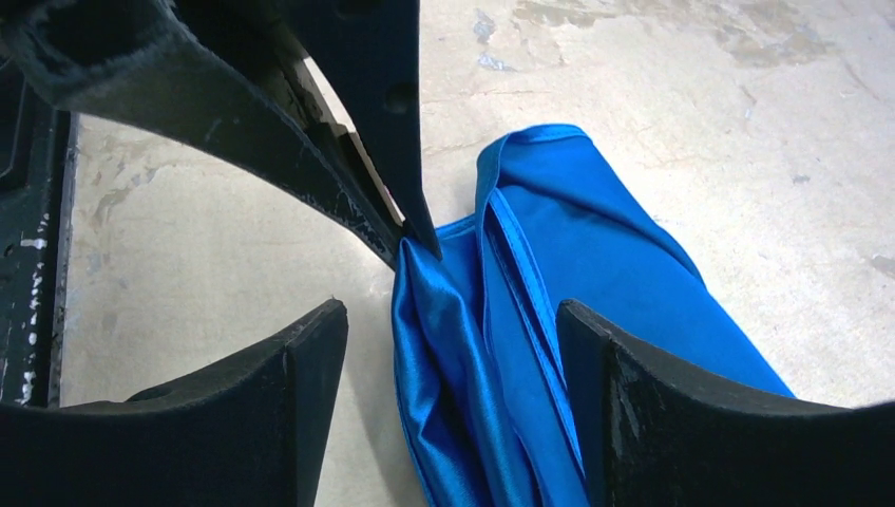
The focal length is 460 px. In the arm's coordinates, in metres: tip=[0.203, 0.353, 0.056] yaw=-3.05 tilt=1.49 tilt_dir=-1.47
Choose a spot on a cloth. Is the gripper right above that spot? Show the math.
Cloth: pixel (560, 240)
Going straight down, the gripper lands at: (451, 308)
Offset right in the image ~ 0.049 m
Offset up in the image ~ 0.054 m
Image right, in the arm's axes = (cos(yaw), sin(yaw)) = (cos(-3.05), sin(-3.05)) = (-0.996, -0.091)
Image up, in the arm's axes = (-sin(yaw), cos(yaw)) = (0.091, -0.996)
Move = offset right * image right + offset up * image up = 0.049 * (-0.996, -0.091) + 0.054 * (0.091, -0.996) = (-0.044, -0.058) m
Goal = tip + move = (0.203, 0.353) + (-0.044, -0.058) = (0.159, 0.295) m
Length of the move = sqrt((-0.044)**2 + (-0.058)**2) = 0.073 m
Lined up (within 0.02 m)? 0.073 >= 0.02, so no
